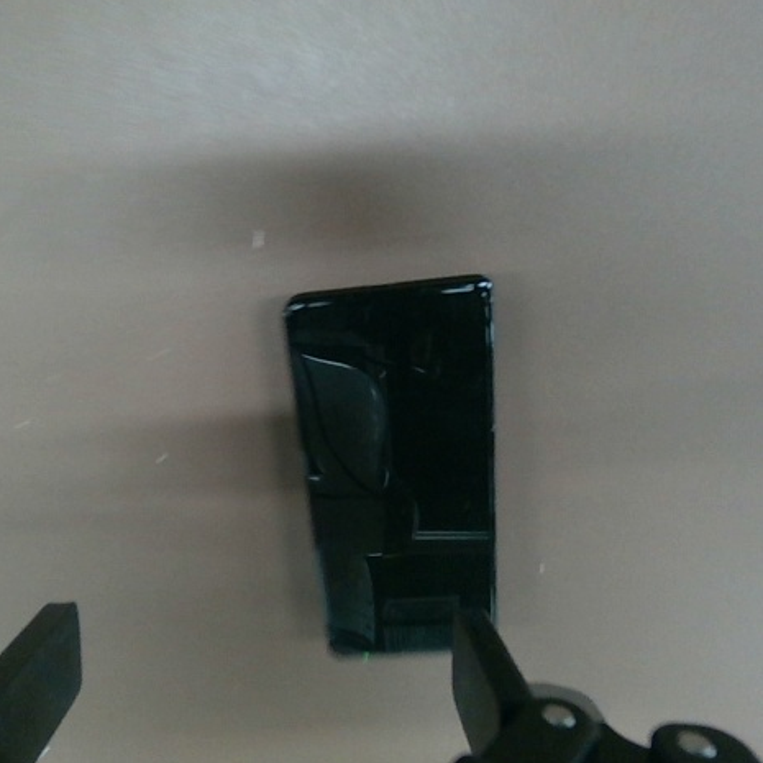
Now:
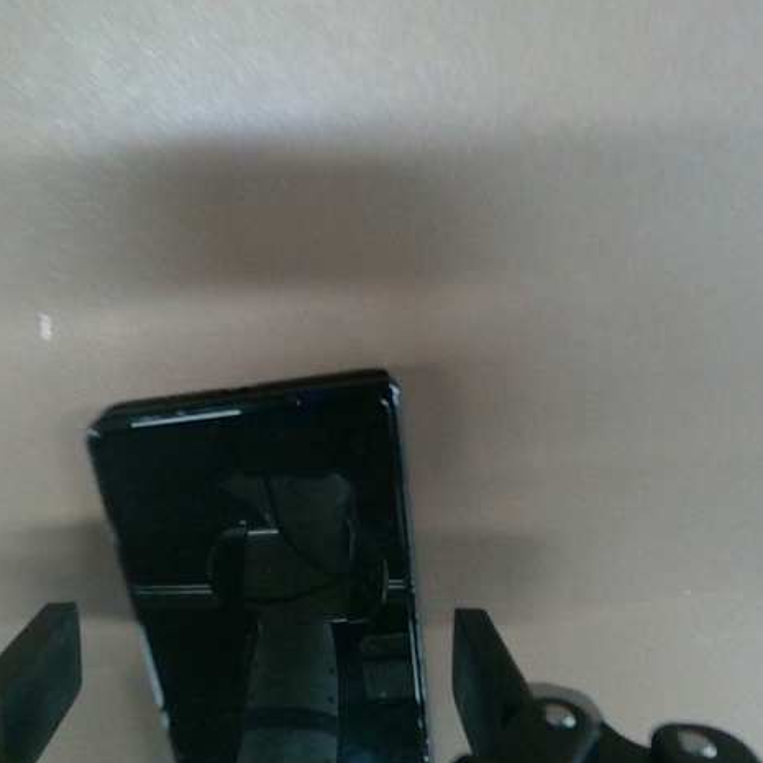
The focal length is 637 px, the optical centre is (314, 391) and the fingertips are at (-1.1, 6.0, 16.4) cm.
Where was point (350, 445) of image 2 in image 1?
[451, 339]
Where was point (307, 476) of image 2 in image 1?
[421, 367]
